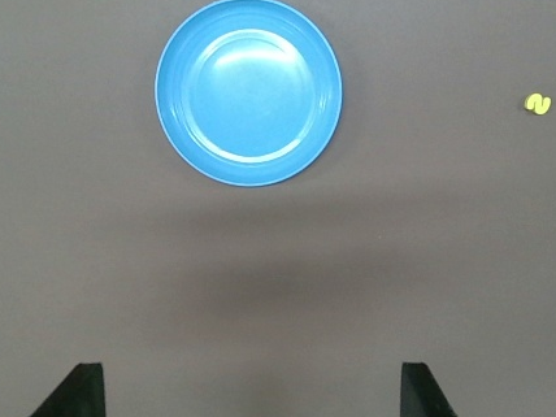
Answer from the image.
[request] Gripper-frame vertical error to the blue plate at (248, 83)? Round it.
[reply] Up 14cm.
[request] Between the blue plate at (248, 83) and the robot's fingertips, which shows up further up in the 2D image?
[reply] The blue plate at (248, 83).
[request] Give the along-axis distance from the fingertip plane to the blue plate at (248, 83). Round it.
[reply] 39cm.
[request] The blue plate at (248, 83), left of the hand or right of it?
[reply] Left.
